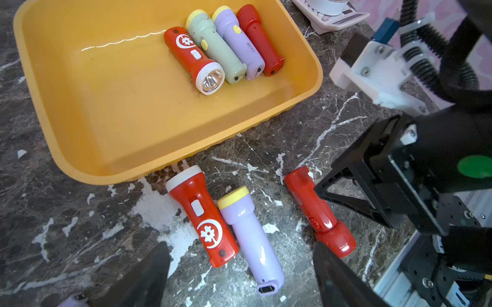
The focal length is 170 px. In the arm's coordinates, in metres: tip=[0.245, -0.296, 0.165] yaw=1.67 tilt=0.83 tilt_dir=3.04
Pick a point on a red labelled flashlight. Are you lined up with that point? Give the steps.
Red labelled flashlight: at (334, 233)
Where the gripper would land if lowered straight down: (219, 232)
Error right in the picture ≈ 0.150 m
Error up in the picture ≈ -0.004 m
Picture right, in the arm's axes = (cos(yaw), sin(yaw)) = (cos(1.67), sin(1.67)) = (-0.099, 0.995)
Picture up, in the arm's axes = (-sin(yaw), cos(yaw)) = (-0.995, -0.099)
Move = error right × picture right + error up × picture up = 0.150 × (-0.099, 0.995) + (-0.004) × (-0.995, -0.099) = (-0.011, 0.150) m
Goal = tip + move = (0.245, -0.296) + (-0.011, 0.150) = (0.234, -0.146) m
Distance to move = √((-0.011)² + 0.150²) = 0.150 m
Lined up (within 0.02 m)? 0.150 ≥ 0.02, so no
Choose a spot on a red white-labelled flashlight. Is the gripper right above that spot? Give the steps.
Red white-labelled flashlight: at (205, 70)
Where the gripper would land if lowered straight down: (219, 232)
Error right in the picture ≈ -0.030 m
Error up in the picture ≈ 0.199 m
Picture right, in the arm's axes = (cos(yaw), sin(yaw)) = (cos(1.67), sin(1.67)) = (-0.099, 0.995)
Picture up, in the arm's axes = (-sin(yaw), cos(yaw)) = (-0.995, -0.099)
Move = error right × picture right + error up × picture up = -0.030 × (-0.099, 0.995) + 0.199 × (-0.995, -0.099) = (-0.195, -0.050) m
Goal = tip + move = (0.245, -0.296) + (-0.195, -0.050) = (0.050, -0.346) m
Distance to move = √((-0.195)² + (-0.050)²) = 0.201 m
Lined up (within 0.02 m)? 0.201 ≥ 0.02, so no
